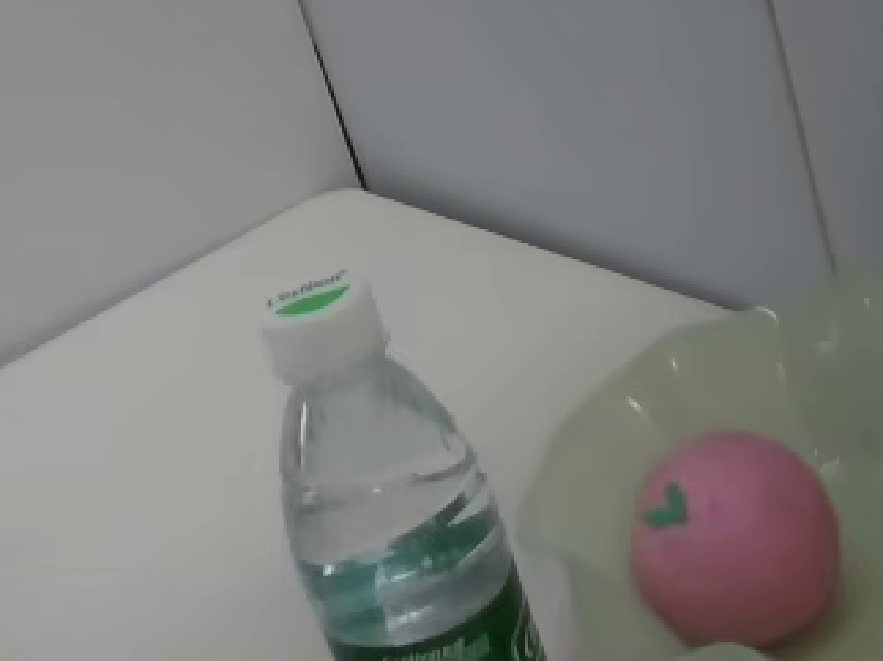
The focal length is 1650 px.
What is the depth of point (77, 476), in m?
0.77
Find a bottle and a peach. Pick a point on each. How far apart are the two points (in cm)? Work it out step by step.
Bottle: pixel (411, 605), depth ≈ 45.5 cm
Peach: pixel (736, 533), depth ≈ 50.5 cm
Difference in the image plane ≈ 10.2 cm
Depth difference = 50.5 − 45.5 = 5.0 cm
Distance = √(difference in the image plane² + depth difference²) = √(10.2² + 5.0²) = 11.4 cm
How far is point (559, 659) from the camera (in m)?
0.55
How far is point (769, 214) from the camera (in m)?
0.68
